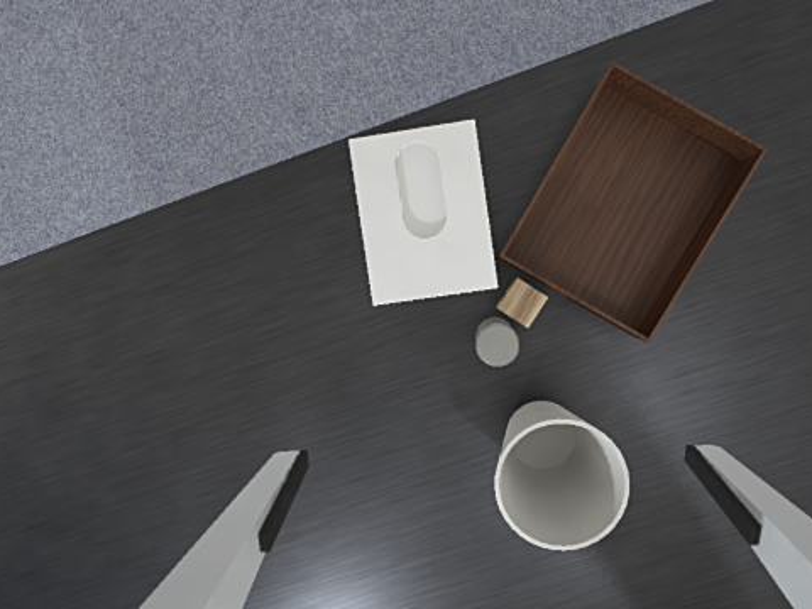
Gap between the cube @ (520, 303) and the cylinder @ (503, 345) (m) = 0.006 m
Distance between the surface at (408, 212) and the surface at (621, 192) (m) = 0.189 m
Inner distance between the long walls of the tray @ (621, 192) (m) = 0.135 m
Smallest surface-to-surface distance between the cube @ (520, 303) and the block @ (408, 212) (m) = 0.010 m
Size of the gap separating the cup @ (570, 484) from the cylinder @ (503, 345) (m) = 0.043 m
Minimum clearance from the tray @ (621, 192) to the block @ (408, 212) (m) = 0.005 m
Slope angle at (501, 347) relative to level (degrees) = 0°
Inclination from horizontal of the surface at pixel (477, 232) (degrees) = 0°
